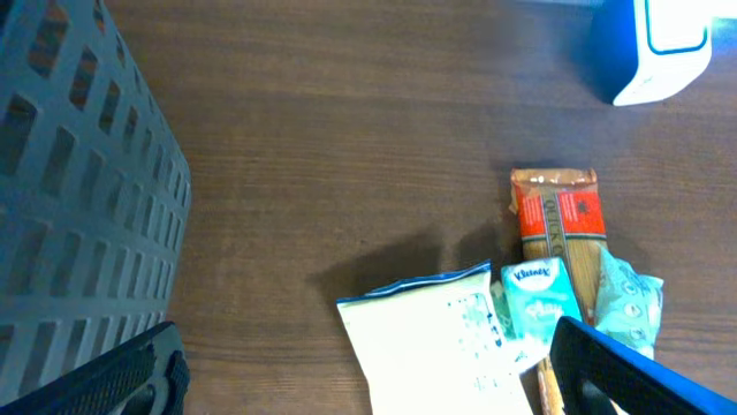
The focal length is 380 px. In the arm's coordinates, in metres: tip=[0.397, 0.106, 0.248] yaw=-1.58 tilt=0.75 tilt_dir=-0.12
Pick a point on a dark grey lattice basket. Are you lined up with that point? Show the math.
Dark grey lattice basket: at (69, 173)
Spot straight below the gripper: (341, 325)
Gap right in the picture ~ -0.128 m
Gap up in the picture ~ 0.066 m
Picture right, in the arm's axes = (cos(yaw), sin(yaw)) = (cos(-1.58), sin(-1.58)) = (-0.009, -1.000)
Picture up, in the arm's axes = (-sin(yaw), cos(yaw)) = (1.000, -0.009)
Move = gap right * picture right + gap up * picture up = -0.128 * (-0.009, -1.000) + 0.066 * (1.000, -0.009) = (0.067, 0.127) m
Goal = tip + move = (0.397, 0.106) + (0.067, 0.127) = (0.464, 0.233) m
Length of the move = sqrt(0.067**2 + 0.127**2) = 0.144 m
Lined up (within 0.02 m)? 0.144 >= 0.02, so no
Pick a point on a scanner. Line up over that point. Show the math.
Scanner: at (651, 46)
Spot straight below the gripper: (341, 325)
Gap right in the picture ~ 0.304 m
Gap up in the picture ~ 0.271 m
Picture right, in the arm's axes = (cos(yaw), sin(yaw)) = (cos(-1.58), sin(-1.58)) = (-0.009, -1.000)
Picture up, in the arm's axes = (-sin(yaw), cos(yaw)) = (1.000, -0.009)
Move = gap right * picture right + gap up * picture up = 0.304 * (-0.009, -1.000) + 0.271 * (1.000, -0.009) = (0.268, -0.306) m
Goal = tip + move = (0.397, 0.106) + (0.268, -0.306) = (0.665, -0.200) m
Length of the move = sqrt(0.268**2 + (-0.306)**2) = 0.407 m
Lined up already (within 0.02 m)? 0.407 >= 0.02, so no
